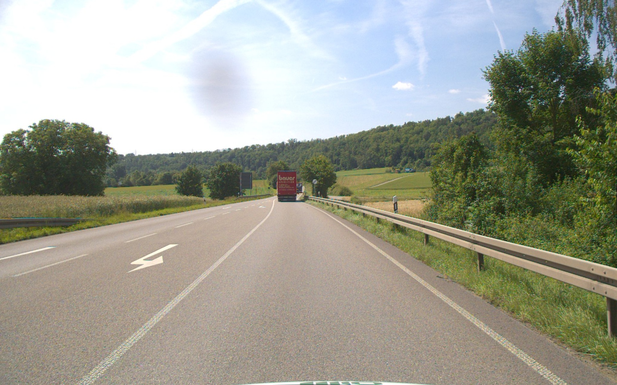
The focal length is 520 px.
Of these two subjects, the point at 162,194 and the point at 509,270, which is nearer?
the point at 509,270

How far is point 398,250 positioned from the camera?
13.3m

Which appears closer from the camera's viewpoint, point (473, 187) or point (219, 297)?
point (219, 297)

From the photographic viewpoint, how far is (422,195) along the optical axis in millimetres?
25817

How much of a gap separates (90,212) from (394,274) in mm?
23408

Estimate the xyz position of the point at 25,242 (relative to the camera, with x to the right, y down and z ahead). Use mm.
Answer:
(-9234, 1628, 16641)

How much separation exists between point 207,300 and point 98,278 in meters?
2.86

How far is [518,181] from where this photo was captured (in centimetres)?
1953

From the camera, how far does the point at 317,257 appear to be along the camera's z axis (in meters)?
11.9

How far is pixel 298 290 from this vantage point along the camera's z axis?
800cm

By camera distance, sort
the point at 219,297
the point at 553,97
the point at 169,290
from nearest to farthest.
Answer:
the point at 219,297, the point at 169,290, the point at 553,97

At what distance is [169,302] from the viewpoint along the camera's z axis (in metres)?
7.08

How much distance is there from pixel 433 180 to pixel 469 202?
366 centimetres

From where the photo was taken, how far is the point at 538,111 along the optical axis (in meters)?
28.4

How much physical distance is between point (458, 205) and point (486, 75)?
8.77 metres

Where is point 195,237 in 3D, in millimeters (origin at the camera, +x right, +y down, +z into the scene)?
(-3732, 1468, 16418)

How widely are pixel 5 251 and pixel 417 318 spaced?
1257 cm

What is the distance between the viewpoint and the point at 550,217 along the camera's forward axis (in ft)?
55.3

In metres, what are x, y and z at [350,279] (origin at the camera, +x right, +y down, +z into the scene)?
(0.63, 1.49, 8.93)

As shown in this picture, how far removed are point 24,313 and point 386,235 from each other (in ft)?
38.1

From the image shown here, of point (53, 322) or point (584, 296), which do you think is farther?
point (584, 296)

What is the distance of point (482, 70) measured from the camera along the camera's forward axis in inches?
1075

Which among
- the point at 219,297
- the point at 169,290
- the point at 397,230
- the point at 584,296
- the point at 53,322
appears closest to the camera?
the point at 53,322
